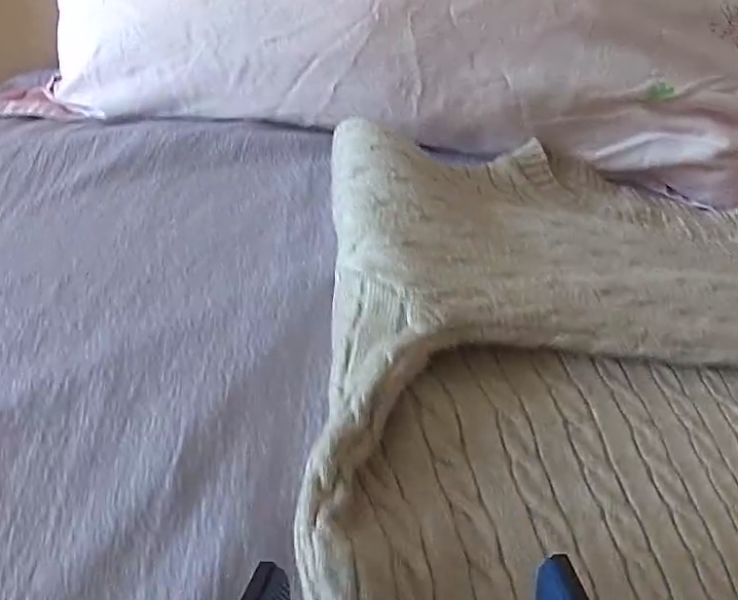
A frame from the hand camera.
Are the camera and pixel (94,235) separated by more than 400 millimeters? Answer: no
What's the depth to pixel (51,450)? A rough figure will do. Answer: It's 167 millimeters away.
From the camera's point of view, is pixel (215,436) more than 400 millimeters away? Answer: no
